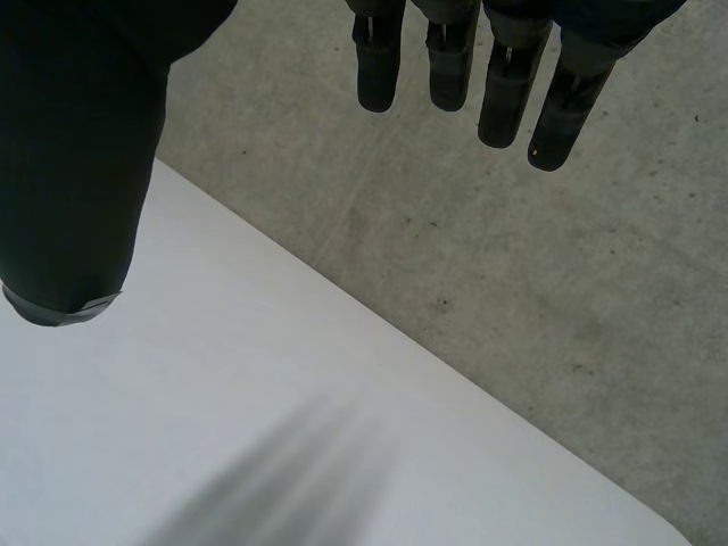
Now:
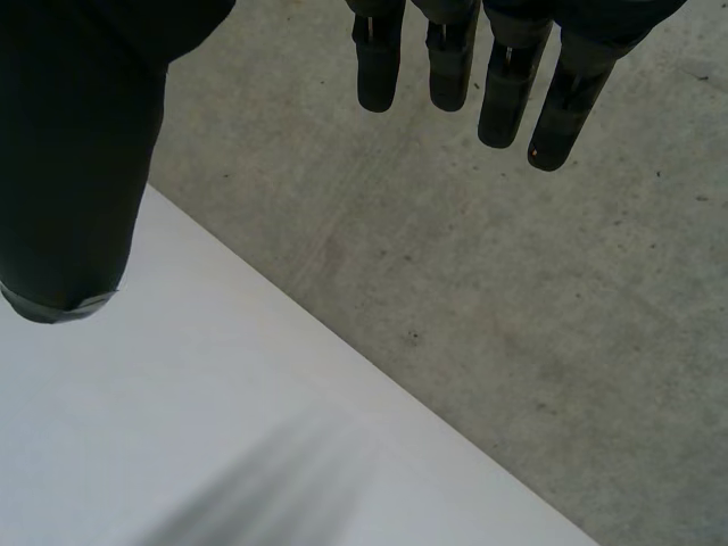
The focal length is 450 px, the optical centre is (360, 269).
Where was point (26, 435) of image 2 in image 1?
[75, 402]
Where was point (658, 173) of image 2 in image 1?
[695, 117]
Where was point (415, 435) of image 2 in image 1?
[451, 399]
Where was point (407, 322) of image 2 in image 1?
[436, 289]
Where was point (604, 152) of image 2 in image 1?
[636, 100]
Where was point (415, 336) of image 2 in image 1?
[445, 302]
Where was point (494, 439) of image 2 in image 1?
[529, 402]
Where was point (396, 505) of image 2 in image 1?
[438, 466]
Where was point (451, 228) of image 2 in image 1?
[476, 190]
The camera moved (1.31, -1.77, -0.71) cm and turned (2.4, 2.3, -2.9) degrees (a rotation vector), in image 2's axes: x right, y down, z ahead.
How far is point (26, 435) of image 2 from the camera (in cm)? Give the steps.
Match in image 1: (75, 402)
Lens distortion: small
Corrected for the turn = (75, 402) rotated by (-2.4, -2.3, 2.9) degrees = (38, 411)
Parallax in y = 411 - 435 = -24 px
Pixels from centre = 411 - 269 = 142 px
Depth = (focal length * move down - pixels from centre * move ahead) / parallax = (450 * (-1.77) - 142 * (-0.71)) / (-24) = (-796.5 - (-100.82)) / (-24) = -695.68 / (-24) = 29.0 cm
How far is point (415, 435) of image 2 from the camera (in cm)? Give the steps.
Match in image 1: (451, 399)
Lens distortion: small
Corrected for the turn = (451, 399) rotated by (-2.4, -2.3, 2.9) degrees = (426, 423)
Parallax in y = 423 - 435 = -12 px
Pixels from centre = 423 - 269 = 154 px
Depth = (focal length * move down - pixels from centre * move ahead) / parallax = (450 * (-1.77) - 154 * (-0.71)) / (-12) = (-796.5 - (-109.34)) / (-12) = -687.16 / (-12) = 57.3 cm
